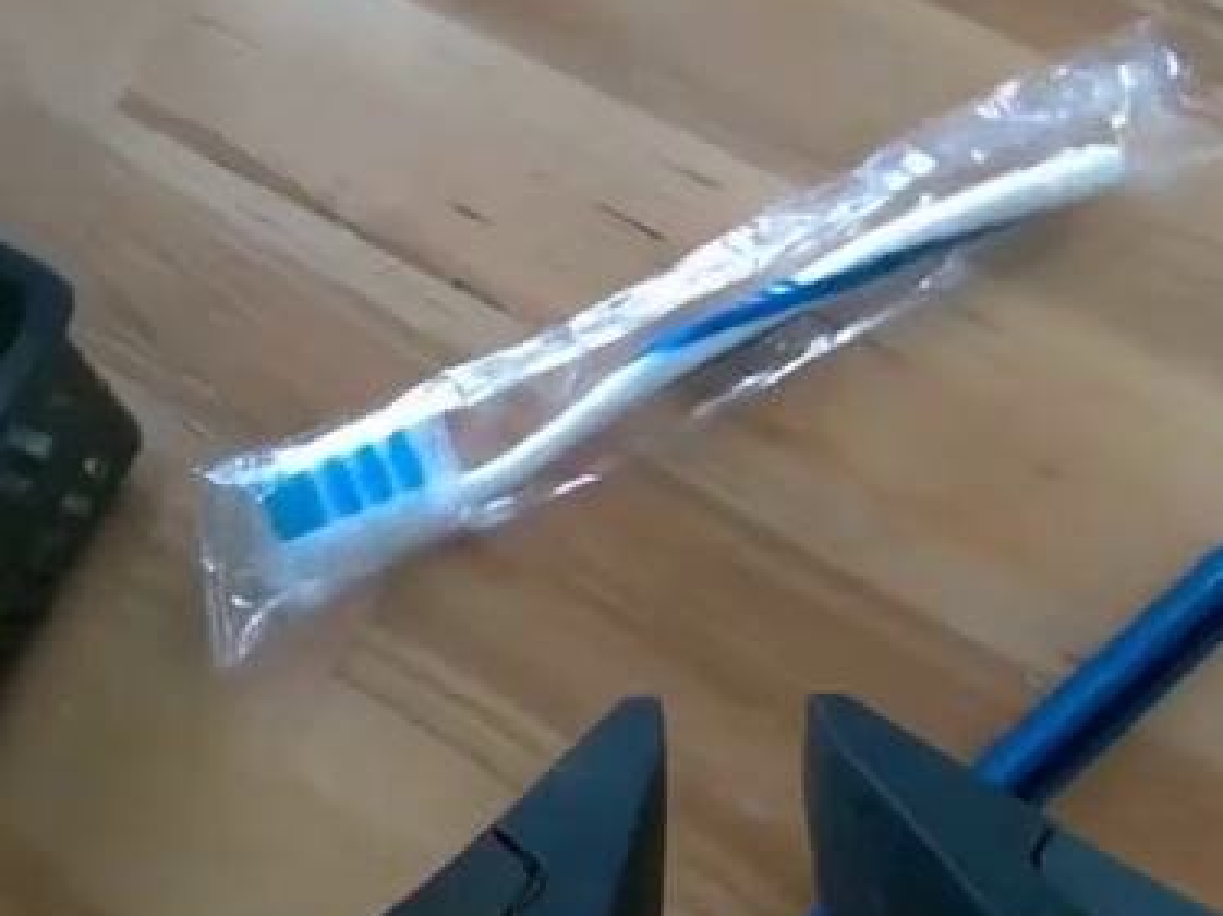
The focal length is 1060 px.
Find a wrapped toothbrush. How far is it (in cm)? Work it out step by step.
Position in the image: (662, 322)
Opposite edges: (204, 575), (1195, 70)
Span in the image = sqrt((1195 - 204)**2 + (575 - 70)**2) = 1112 px
Actual span ~ 19.9 cm
Depth = focal length * actual span / span in the image = 1060 * 19.9 / 1112 = 19.0 cm
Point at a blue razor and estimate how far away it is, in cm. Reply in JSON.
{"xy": [1119, 675], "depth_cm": 17.0}
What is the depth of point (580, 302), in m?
0.190
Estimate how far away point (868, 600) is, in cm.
17.8
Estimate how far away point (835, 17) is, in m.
0.196
